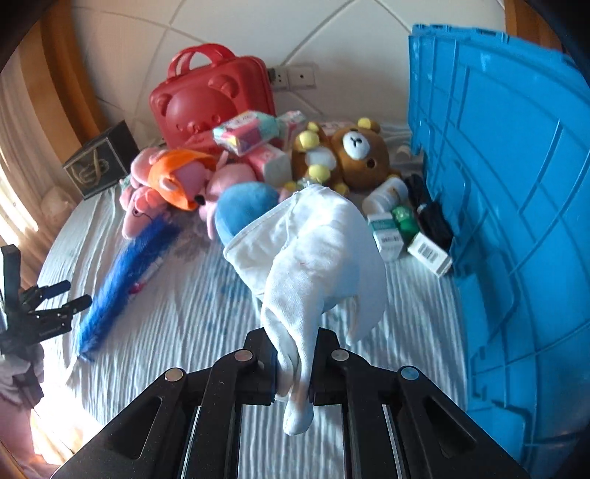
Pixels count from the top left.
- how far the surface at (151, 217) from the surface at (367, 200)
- 38.7 centimetres
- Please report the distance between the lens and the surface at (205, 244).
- 35.1 centimetres
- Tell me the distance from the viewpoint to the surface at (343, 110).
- 59.7 centimetres
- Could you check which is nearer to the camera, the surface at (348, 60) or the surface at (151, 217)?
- the surface at (151, 217)
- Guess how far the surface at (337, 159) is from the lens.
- 33.7 centimetres
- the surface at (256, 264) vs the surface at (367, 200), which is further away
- the surface at (367, 200)
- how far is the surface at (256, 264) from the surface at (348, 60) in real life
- 67.2 centimetres
